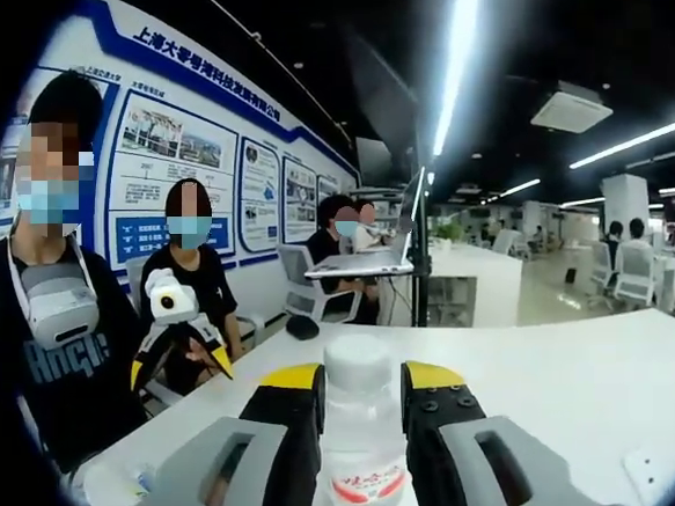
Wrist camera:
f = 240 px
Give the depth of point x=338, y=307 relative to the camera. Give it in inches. 66.7 inches
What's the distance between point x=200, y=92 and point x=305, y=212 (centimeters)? 211.4 centimeters
